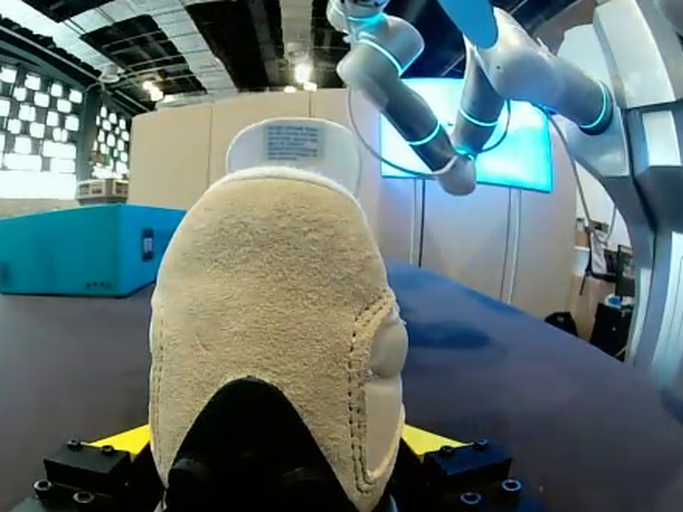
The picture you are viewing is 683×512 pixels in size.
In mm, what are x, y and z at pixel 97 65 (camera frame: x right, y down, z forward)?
(-4502, -4103, 4384)

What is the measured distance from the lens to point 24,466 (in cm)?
7.4

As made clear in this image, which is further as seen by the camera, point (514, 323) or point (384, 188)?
point (384, 188)

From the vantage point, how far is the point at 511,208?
2.399 metres

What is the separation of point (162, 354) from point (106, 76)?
7.711m

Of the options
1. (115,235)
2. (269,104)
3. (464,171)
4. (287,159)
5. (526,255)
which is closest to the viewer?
(287,159)

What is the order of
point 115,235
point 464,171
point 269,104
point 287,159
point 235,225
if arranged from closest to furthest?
point 235,225 < point 287,159 < point 115,235 < point 464,171 < point 269,104

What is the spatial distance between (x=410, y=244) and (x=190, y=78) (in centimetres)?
651.1

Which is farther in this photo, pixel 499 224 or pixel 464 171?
pixel 499 224

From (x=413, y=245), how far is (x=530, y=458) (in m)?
2.226

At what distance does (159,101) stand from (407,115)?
802.1cm

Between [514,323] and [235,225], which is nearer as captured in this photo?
[235,225]

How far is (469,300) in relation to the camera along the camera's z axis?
0.546 meters

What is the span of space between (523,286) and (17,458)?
9.681 ft

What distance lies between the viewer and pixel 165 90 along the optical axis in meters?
6.182

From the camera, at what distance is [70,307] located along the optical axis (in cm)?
32.8

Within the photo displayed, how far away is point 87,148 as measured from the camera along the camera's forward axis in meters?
5.233

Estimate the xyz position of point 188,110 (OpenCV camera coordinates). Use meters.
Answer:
(-1.169, -1.231, 2.286)

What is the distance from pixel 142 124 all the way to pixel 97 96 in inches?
208.48

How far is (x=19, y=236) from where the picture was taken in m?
0.347

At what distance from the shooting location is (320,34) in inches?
196.45

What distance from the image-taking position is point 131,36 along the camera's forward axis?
4.029 metres

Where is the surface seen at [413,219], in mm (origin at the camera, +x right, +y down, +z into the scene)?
(514, -263, 2286)
